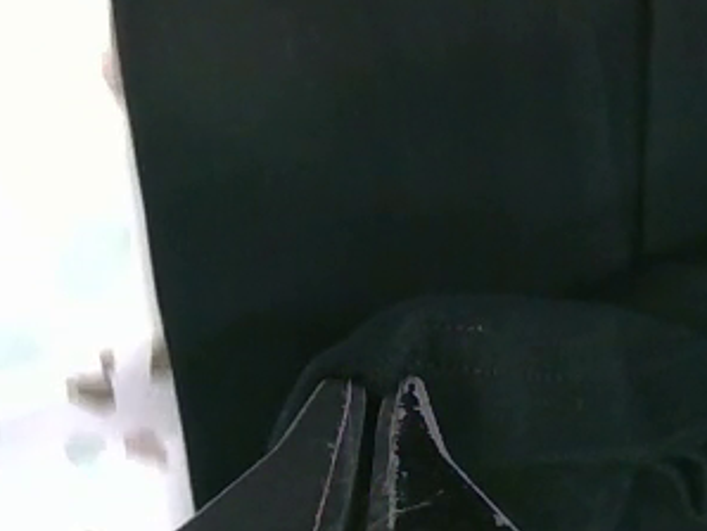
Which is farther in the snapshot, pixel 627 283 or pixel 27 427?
pixel 627 283

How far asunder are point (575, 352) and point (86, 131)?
11.8 centimetres

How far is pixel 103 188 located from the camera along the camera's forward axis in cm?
19.9

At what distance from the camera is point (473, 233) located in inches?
8.78

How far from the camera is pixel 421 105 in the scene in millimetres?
214

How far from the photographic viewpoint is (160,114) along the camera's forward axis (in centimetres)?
19.8

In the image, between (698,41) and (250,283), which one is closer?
(250,283)

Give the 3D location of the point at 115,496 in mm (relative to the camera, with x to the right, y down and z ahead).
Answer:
(-52, 51, 209)

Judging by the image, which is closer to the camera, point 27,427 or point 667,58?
point 27,427

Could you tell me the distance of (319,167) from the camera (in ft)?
0.685

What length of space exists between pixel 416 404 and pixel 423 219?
0.097 m

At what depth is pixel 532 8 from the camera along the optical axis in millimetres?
218

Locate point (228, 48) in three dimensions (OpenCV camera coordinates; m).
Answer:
(-0.026, -0.046, 0.199)

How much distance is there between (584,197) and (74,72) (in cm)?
12.3

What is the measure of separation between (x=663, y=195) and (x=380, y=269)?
80 millimetres

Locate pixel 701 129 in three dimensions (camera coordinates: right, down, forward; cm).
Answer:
(9.3, -3.6, 23.8)

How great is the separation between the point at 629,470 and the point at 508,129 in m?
0.088

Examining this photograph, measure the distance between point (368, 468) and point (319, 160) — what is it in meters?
0.114

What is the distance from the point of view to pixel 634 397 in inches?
8.55

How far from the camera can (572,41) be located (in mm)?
223

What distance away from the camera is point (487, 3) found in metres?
0.214
